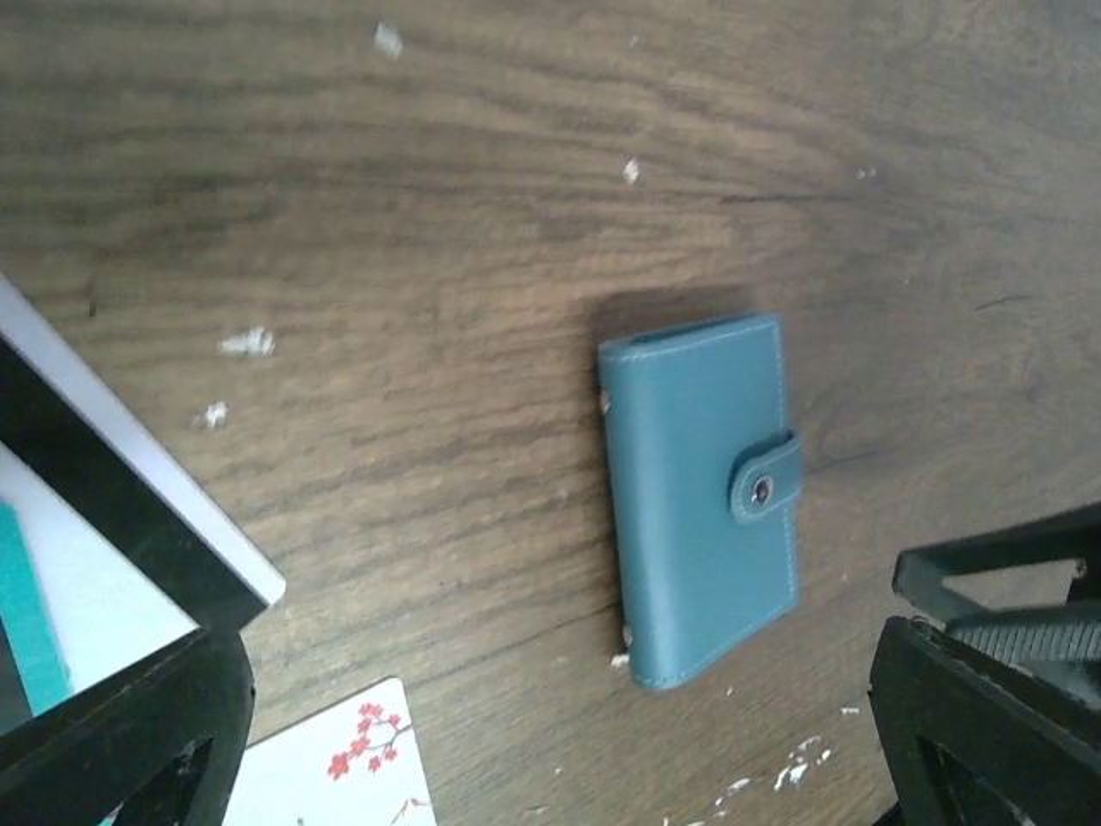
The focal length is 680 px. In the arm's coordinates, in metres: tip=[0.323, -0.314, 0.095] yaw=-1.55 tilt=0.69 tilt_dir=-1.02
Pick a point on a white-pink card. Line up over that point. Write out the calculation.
White-pink card: at (341, 766)
Going straight down, the gripper lands at: (362, 535)
Error right in the image ≈ -0.007 m
Error up in the image ≈ -0.058 m
Image right, in the arm's axes = (cos(yaw), sin(yaw)) = (cos(-1.55), sin(-1.55)) = (0.021, -1.000)
Image up, in the arm's axes = (-sin(yaw), cos(yaw)) = (1.000, 0.021)
Move = error right × image right + error up × image up = -0.007 × (0.021, -1.000) + (-0.058) × (1.000, 0.021) = (-0.058, 0.006) m
Goal = tip + move = (0.323, -0.314) + (-0.058, 0.006) = (0.265, -0.308) m
Length of the move = √((-0.058)² + 0.006²) = 0.058 m
Lined up before the move (within 0.02 m)? 0.058 ≥ 0.02, so no
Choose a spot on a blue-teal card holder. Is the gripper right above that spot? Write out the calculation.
Blue-teal card holder: at (706, 460)
Going straight down, the gripper lands at: (362, 535)
Error right in the image ≈ 0.097 m
Error up in the image ≈ 0.011 m
Image right, in the arm's axes = (cos(yaw), sin(yaw)) = (cos(-1.55), sin(-1.55)) = (0.021, -1.000)
Image up, in the arm's axes = (-sin(yaw), cos(yaw)) = (1.000, 0.021)
Move = error right × image right + error up × image up = 0.097 × (0.021, -1.000) + 0.011 × (1.000, 0.021) = (0.013, -0.097) m
Goal = tip + move = (0.323, -0.314) + (0.013, -0.097) = (0.336, -0.411) m
Length of the move = √(0.013² + (-0.097)²) = 0.098 m
Lined up (within 0.02 m)? 0.098 ≥ 0.02, so no
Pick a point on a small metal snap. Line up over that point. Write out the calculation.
Small metal snap: at (762, 489)
Going straight down, the gripper lands at: (362, 535)
Error right in the image ≈ 0.122 m
Error up in the image ≈ -0.001 m
Image right, in the arm's axes = (cos(yaw), sin(yaw)) = (cos(-1.55), sin(-1.55)) = (0.021, -1.000)
Image up, in the arm's axes = (-sin(yaw), cos(yaw)) = (1.000, 0.021)
Move = error right × image right + error up × image up = 0.122 × (0.021, -1.000) + (-0.001) × (1.000, 0.021) = (0.002, -0.122) m
Goal = tip + move = (0.323, -0.314) + (0.002, -0.122) = (0.325, -0.436) m
Length of the move = √(0.002² + (-0.122)²) = 0.122 m
Lined up before the move (within 0.02 m)? 0.122 ≥ 0.02, so no
